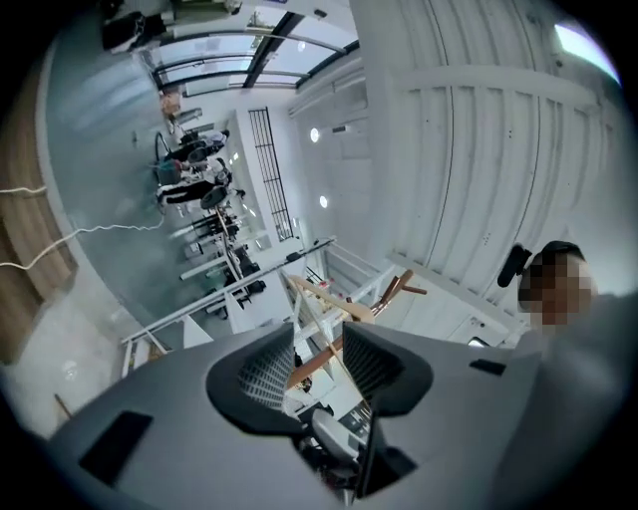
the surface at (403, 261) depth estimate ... 6 ft
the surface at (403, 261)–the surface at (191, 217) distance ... 15 ft
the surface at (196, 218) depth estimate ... 10 ft
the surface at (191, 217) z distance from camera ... 10 ft
